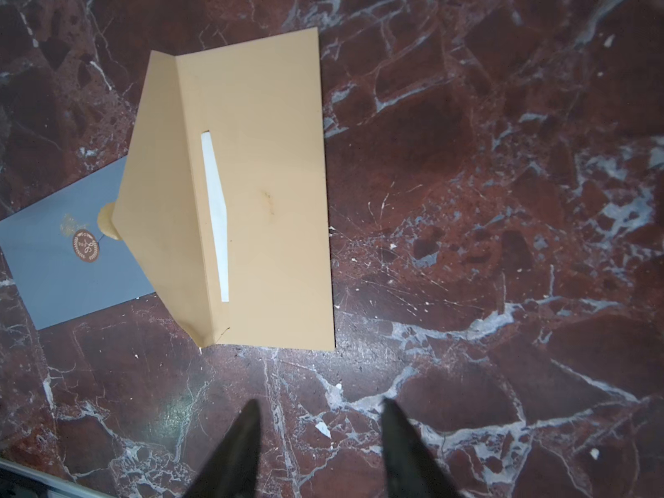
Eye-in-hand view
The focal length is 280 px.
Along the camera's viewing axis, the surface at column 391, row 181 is 20.0 centimeters out.
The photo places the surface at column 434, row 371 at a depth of 21.9 centimeters.
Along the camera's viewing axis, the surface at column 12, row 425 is 32.5 centimeters out.
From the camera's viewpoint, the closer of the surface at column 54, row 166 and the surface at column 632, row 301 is the surface at column 632, row 301.
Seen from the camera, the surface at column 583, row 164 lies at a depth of 18.0 centimeters.
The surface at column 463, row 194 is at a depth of 19.4 centimeters.
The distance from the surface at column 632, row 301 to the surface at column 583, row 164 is 8.9 centimeters.
